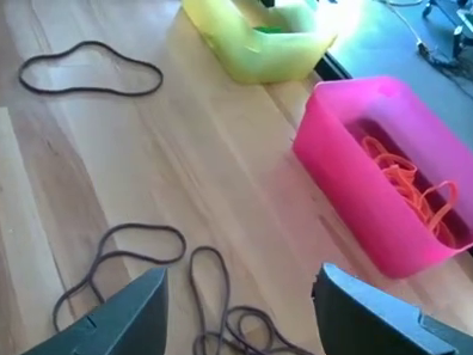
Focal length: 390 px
Q: Along its longest axis, how long is the pink basket at (357, 108) (cm)?
A: 19.6
